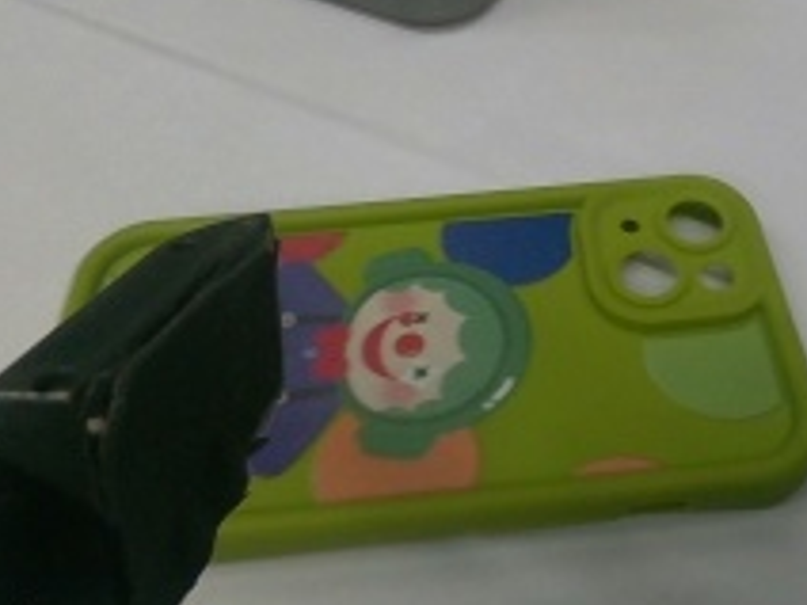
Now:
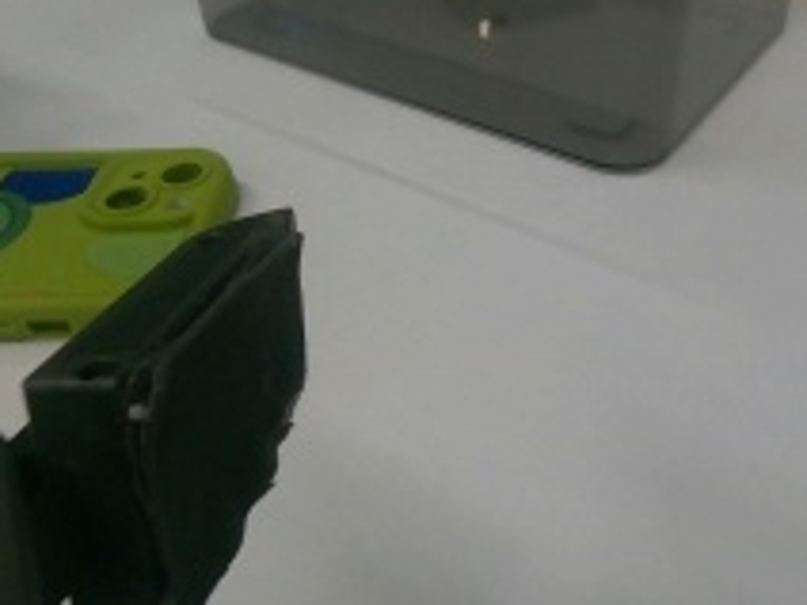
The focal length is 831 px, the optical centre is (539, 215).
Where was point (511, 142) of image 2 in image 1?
[320, 2]
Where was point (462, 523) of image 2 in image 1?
hidden
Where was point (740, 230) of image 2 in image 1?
[564, 93]
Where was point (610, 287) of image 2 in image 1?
[409, 176]
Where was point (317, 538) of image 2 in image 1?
hidden
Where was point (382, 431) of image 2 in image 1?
hidden
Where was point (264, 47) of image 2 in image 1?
out of view
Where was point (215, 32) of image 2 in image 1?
out of view
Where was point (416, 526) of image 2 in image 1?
hidden
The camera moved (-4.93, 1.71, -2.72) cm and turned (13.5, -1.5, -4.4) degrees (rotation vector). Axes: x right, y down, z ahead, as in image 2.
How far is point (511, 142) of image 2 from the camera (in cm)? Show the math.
In image 1: (320, 2)
Lens distortion: small
Without the rotation = (320, 2) rotated by (-13.5, 1.5, 4.4) degrees = (359, 188)
Disparity in x = 359 - 511 = -152 px
Pixels from centre = 359 - 539 = -180 px
Depth = (focal length * move right - pixels from centre * move ahead) / disparity = (831 * (-4.93) - (-180) * (-2.72)) / (-152) = (-4096.83 - 489.6) / (-152) = -4586.43 / (-152) = 30.2 cm
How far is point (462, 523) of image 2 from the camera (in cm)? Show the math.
In image 1: hidden, so can't triangulate
Depth: about 17.8 cm
